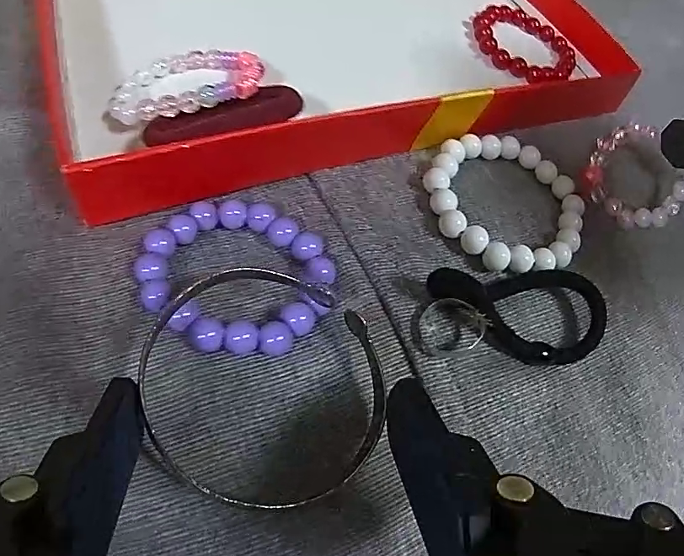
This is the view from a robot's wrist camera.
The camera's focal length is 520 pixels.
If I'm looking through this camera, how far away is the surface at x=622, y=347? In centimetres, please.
16.5 cm
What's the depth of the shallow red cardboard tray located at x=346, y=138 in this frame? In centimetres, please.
16.4 cm
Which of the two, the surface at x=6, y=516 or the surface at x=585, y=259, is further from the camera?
the surface at x=585, y=259
